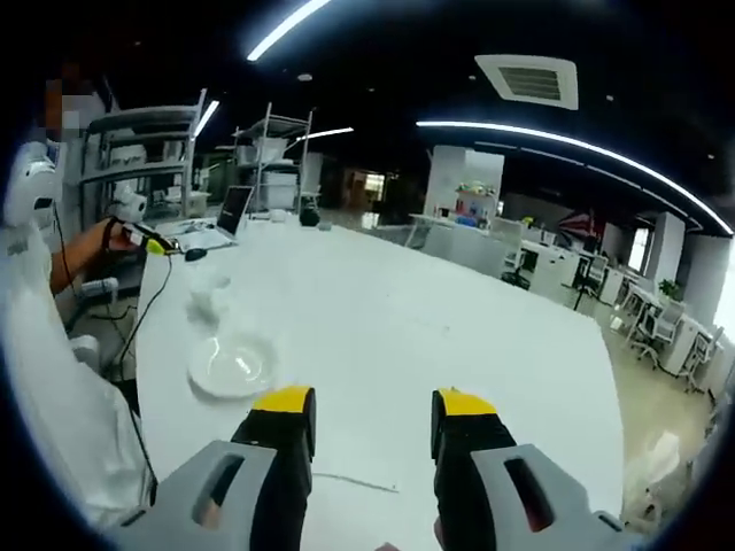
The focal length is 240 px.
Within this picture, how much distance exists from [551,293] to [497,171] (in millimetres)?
2369

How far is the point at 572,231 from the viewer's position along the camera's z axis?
3830 mm

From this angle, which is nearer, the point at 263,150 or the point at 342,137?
the point at 263,150

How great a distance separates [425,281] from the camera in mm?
830

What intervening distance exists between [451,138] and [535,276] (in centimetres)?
376.7

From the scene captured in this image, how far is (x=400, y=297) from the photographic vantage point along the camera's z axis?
68.4cm

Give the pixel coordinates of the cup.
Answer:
(210, 294)

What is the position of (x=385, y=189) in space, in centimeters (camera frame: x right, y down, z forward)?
(30.8, -209.7, 555.2)

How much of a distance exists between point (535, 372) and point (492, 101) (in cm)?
348.7

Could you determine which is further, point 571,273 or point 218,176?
point 218,176

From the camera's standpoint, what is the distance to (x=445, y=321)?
0.578m

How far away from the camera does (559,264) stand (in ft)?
7.917

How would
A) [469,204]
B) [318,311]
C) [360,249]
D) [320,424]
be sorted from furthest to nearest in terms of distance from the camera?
1. [469,204]
2. [360,249]
3. [318,311]
4. [320,424]

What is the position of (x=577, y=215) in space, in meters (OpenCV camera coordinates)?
(4.390, -1.337, 3.699)

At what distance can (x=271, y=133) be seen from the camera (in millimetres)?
2815

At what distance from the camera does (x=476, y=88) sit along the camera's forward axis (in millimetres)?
2182

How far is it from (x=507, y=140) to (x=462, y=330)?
508.4 centimetres

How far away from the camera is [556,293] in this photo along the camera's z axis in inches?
99.03

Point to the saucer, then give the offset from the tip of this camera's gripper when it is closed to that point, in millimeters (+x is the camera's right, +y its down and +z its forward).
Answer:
[236, 365], offset (-234, 89, 205)
